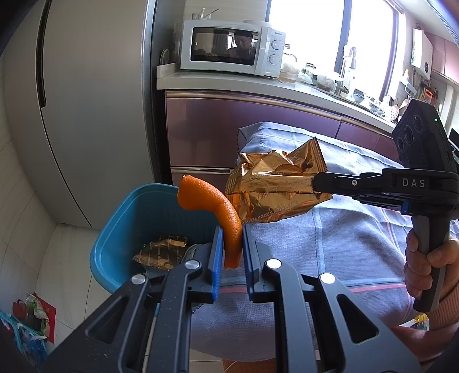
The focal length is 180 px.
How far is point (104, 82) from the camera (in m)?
0.364
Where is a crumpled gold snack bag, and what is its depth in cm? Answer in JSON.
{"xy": [274, 188], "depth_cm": 16.3}
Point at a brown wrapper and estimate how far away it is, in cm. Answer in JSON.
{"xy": [162, 252], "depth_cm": 30.6}
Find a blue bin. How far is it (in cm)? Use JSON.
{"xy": [115, 230], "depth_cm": 23.2}
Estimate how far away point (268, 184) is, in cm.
16.3
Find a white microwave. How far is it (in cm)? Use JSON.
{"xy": [230, 48], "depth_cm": 58.0}
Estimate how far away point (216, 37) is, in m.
0.545
